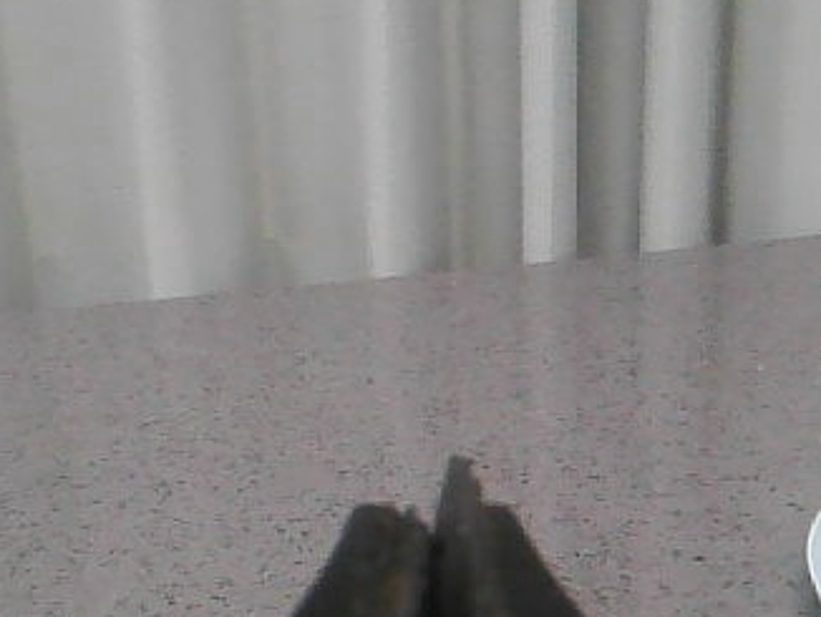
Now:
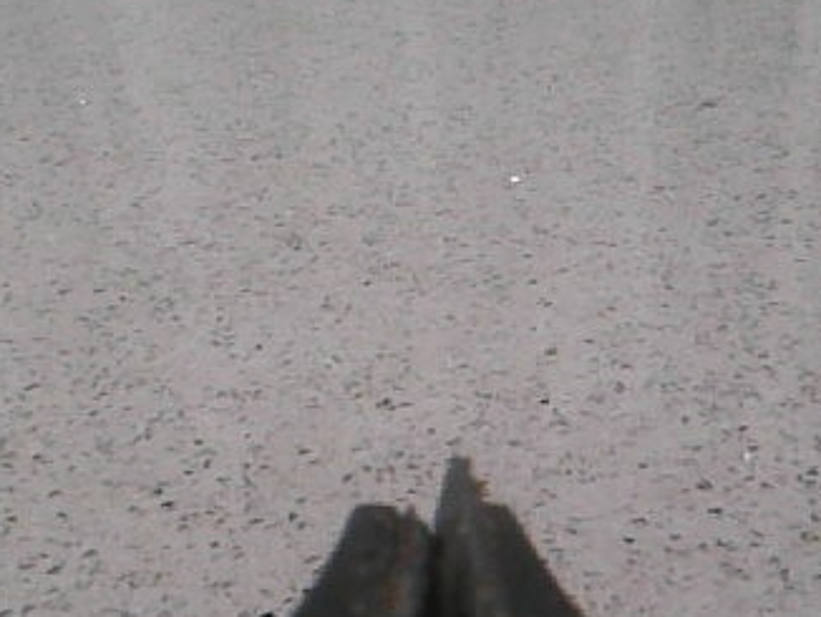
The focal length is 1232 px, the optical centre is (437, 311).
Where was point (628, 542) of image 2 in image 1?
out of view
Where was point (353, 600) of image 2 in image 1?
on the gripper
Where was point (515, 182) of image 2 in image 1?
out of view
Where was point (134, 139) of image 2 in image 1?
out of view
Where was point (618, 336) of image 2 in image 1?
out of view
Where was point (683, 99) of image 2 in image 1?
hidden
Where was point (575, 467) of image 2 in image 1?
out of view
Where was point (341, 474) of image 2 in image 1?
out of view
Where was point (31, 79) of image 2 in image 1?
out of view
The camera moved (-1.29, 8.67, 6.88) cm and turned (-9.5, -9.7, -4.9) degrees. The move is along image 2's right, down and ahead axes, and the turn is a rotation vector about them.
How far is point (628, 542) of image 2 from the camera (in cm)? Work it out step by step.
In image 1: out of view, so can't triangulate
Depth ≈ 21.6 cm
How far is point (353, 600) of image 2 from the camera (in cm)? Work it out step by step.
In image 1: it moves with the camera, so can't triangulate
Depth ≈ 9.8 cm
